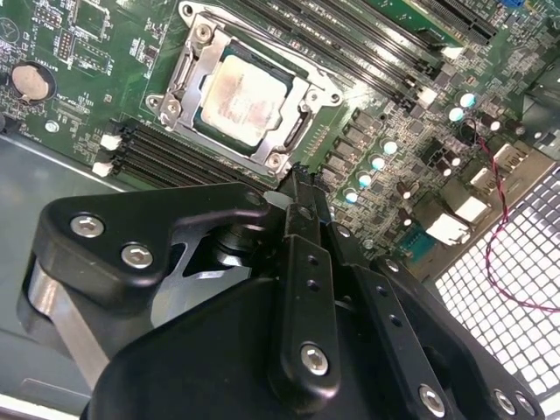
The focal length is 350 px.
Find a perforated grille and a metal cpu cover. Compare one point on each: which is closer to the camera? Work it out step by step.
Perforated grille: pixel (521, 337), depth ~ 16.4 cm
Metal cpu cover: pixel (216, 89), depth ~ 19.7 cm
Comparison: 16.4 < 19.7
Answer: perforated grille
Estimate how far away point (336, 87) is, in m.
0.202
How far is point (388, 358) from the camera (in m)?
0.071
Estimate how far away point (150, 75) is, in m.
0.201
